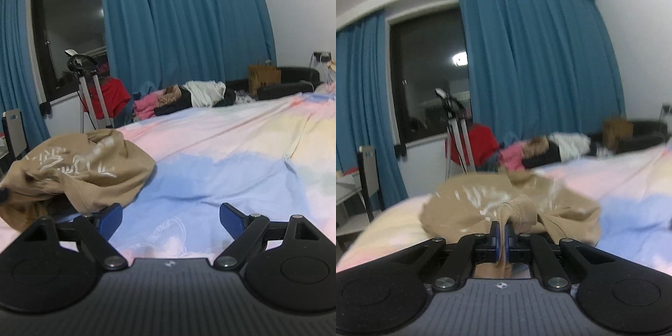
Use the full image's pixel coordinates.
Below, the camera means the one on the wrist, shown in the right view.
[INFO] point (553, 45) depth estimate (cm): 158
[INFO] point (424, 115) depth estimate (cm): 175
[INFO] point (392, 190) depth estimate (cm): 155
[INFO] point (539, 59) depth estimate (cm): 160
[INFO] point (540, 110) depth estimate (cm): 171
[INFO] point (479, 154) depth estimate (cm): 137
